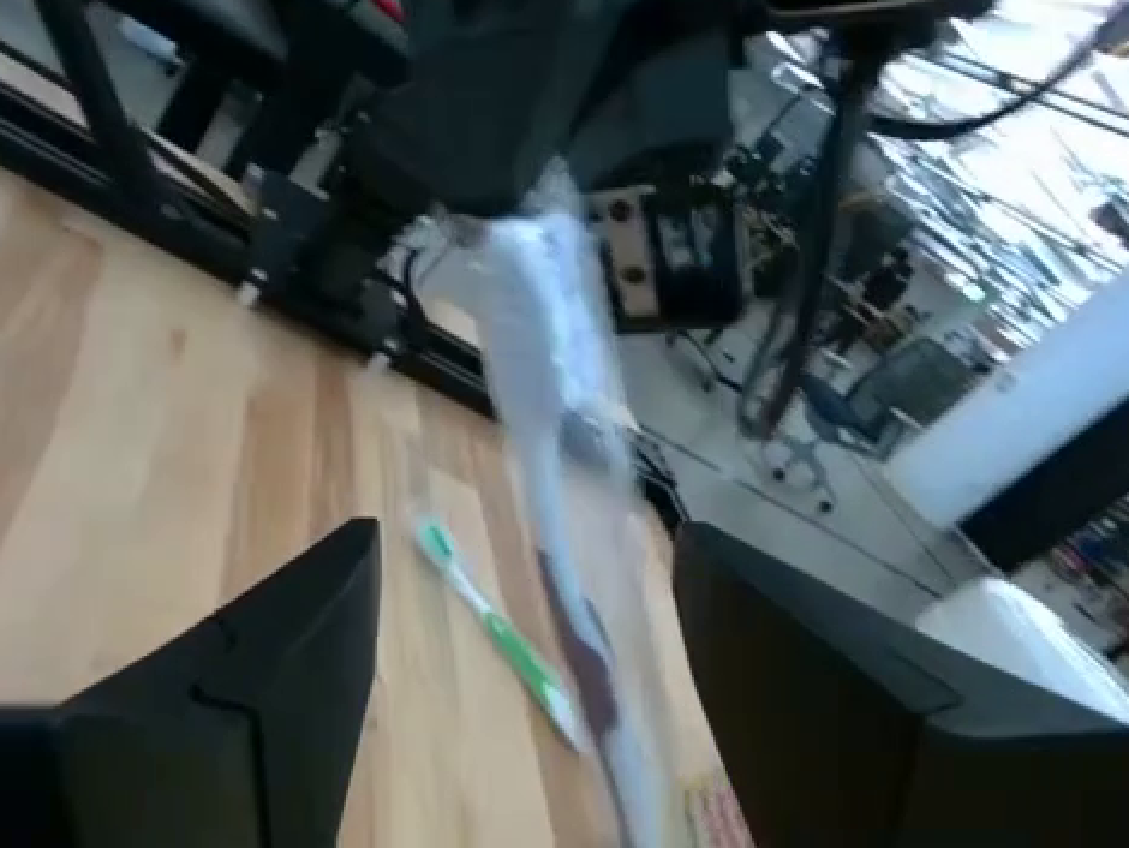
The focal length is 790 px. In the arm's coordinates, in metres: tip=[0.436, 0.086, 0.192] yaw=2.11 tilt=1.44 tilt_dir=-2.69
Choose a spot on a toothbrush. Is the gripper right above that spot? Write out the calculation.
Toothbrush: pixel (541, 681)
Going straight down, the gripper lands: below the picture
Gap right in the picture ≈ 0.178 m
Gap up in the picture ≈ 0.214 m
Picture right, in the arm's axes = (cos(yaw), sin(yaw)) = (cos(2.11), sin(2.11)) = (-0.513, 0.858)
Picture up, in the arm's axes = (-sin(yaw), cos(yaw)) = (-0.858, -0.513)
Move = gap right * picture right + gap up * picture up = 0.178 * (-0.513, 0.858) + 0.214 * (-0.858, -0.513) = (-0.275, 0.043) m
New position = tip + move = (0.436, 0.086) + (-0.275, 0.043) = (0.161, 0.129) m
Length of the move = sqrt((-0.275)^2 + 0.043^2) = 0.278 m
Lined up (within 0.02 m)? 0.278 >= 0.02, so no
